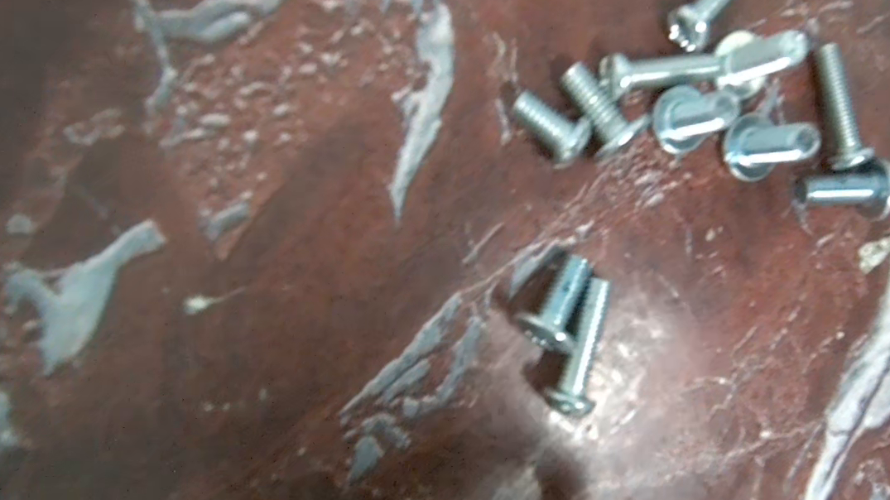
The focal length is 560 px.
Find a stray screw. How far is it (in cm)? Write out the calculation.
Position in the image: (565, 136)
Edge pixels: (529, 92), (580, 153)
Size in the image = √((580 − 529)² + (153 − 92)²) = 80 px
Actual size ≈ 1.3 cm
Depth = focal length × actual size / size in the image = 560 × 1.3 / 80 = 9.1 cm
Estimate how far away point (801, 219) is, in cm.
11.4
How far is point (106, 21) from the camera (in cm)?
8.3
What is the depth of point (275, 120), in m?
0.09
